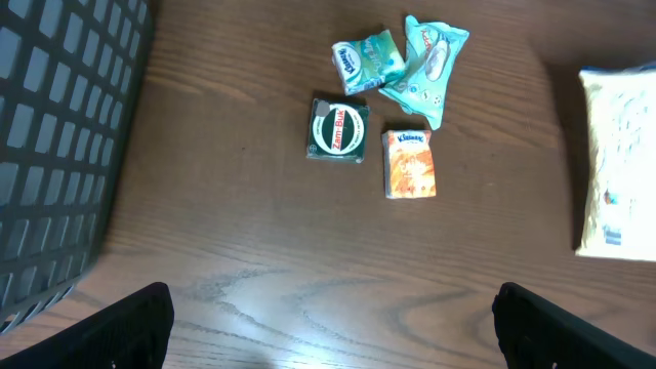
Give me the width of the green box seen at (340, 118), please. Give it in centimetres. 6.0 centimetres
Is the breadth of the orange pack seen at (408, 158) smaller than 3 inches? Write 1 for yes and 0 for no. 1
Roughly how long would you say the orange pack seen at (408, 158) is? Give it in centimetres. 7.2 centimetres
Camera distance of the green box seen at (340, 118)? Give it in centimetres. 36.2 centimetres
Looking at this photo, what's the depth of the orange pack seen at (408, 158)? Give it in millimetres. 357 millimetres
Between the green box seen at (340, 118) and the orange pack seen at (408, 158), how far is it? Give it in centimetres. 8.5 centimetres
